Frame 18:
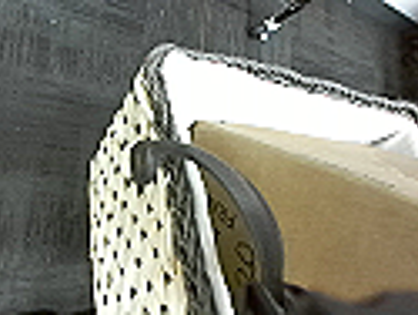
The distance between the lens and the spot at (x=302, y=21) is 1.33 metres.
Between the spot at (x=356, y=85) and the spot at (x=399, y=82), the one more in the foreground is the spot at (x=356, y=85).
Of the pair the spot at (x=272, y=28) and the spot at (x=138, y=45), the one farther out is the spot at (x=272, y=28).
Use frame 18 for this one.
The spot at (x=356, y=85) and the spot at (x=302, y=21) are 0.42 metres apart.
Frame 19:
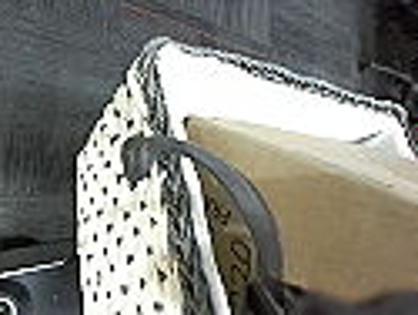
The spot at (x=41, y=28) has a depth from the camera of 0.77 metres.
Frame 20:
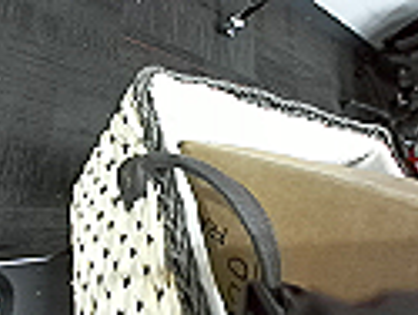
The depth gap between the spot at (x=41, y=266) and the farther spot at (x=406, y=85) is 1.05 metres.
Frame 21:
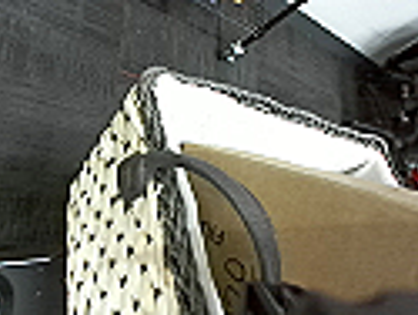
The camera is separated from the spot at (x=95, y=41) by 0.94 metres.
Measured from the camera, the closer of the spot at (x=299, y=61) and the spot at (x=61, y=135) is the spot at (x=61, y=135).
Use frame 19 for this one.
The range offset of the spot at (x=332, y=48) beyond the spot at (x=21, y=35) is 0.79 metres.
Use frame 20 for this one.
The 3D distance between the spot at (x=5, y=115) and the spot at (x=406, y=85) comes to 1.74 metres.
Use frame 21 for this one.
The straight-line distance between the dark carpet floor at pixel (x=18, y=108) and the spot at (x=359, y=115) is 1.85 metres.
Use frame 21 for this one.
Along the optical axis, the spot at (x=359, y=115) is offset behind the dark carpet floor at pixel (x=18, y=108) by 1.14 metres.
